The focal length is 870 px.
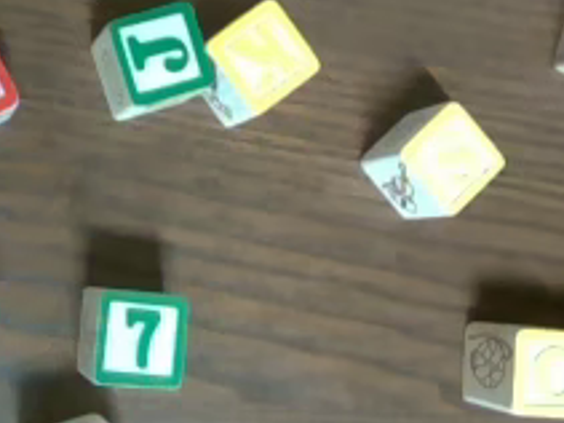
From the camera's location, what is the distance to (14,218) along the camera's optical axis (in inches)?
11.55

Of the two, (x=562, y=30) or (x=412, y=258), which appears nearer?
(x=412, y=258)

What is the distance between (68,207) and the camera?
30.1 cm

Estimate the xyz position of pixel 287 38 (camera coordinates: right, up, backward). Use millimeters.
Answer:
(0, 58, -304)

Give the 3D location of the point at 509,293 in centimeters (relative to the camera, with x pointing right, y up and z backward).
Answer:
(8.4, -3.2, -37.0)

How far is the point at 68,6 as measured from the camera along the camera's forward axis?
0.30 meters

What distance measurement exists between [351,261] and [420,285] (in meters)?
0.03

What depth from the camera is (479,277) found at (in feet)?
1.20

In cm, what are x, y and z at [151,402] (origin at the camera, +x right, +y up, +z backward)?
(-4.7, -6.8, -31.0)

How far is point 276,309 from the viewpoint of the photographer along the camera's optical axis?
13.02 inches

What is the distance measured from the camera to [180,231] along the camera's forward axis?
0.32 meters

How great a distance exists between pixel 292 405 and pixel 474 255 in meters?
0.09

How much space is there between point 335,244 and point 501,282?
0.231 feet

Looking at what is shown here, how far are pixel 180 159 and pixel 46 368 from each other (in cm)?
8.9

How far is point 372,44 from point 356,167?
0.05 m

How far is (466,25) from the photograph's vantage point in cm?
36.8

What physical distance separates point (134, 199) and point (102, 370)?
6.7cm

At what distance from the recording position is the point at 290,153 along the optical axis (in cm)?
33.6

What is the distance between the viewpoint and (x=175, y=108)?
31.9 centimetres
